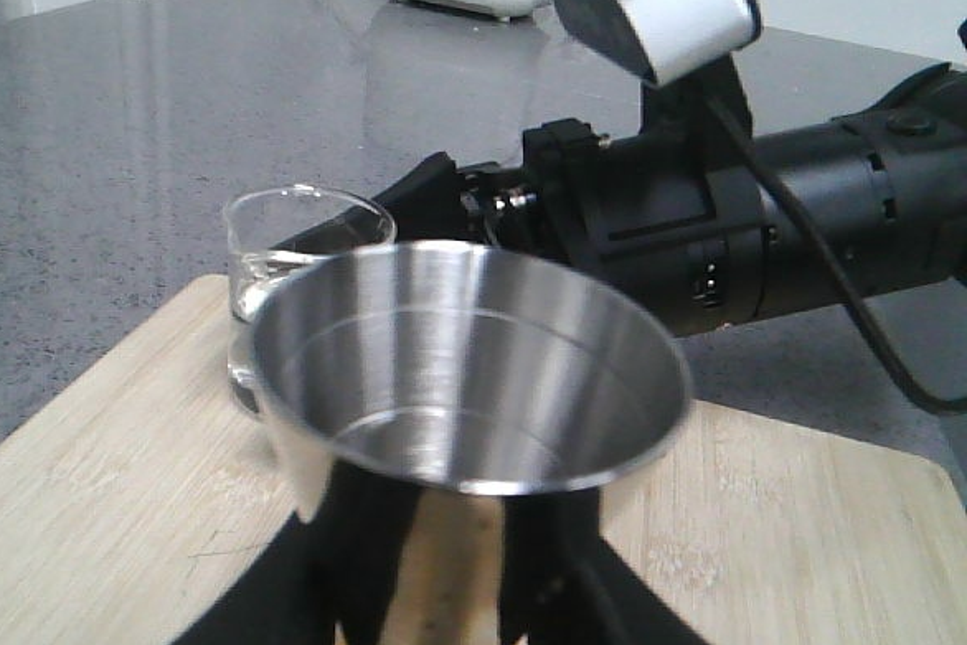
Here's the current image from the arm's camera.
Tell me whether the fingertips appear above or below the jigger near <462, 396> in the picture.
below

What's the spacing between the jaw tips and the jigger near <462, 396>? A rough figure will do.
2 centimeters

